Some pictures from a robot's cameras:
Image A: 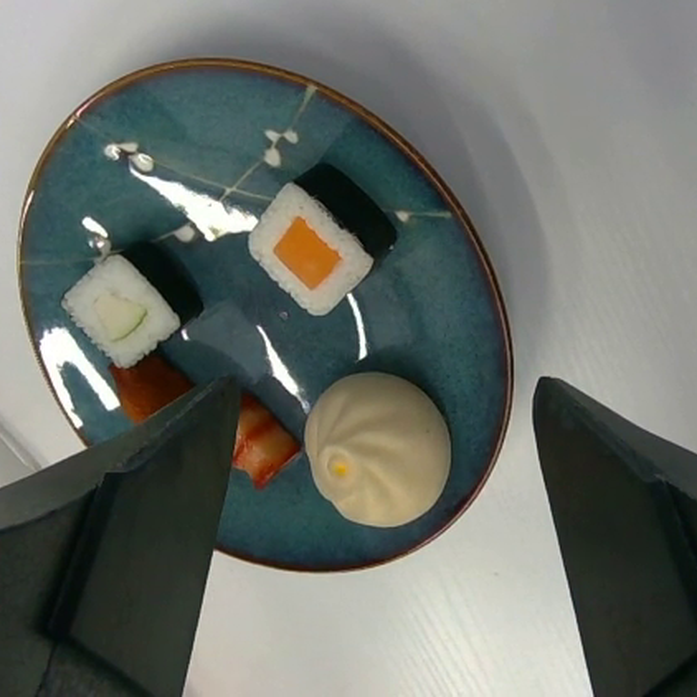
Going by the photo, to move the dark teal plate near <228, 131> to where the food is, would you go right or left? Right
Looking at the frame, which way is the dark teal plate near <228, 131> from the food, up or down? Up
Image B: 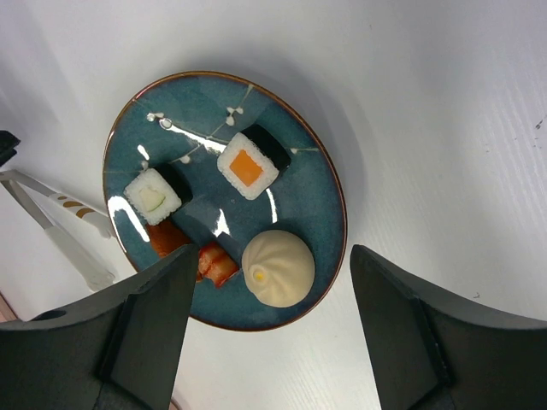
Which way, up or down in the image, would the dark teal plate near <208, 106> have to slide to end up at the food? Down
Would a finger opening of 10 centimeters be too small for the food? No
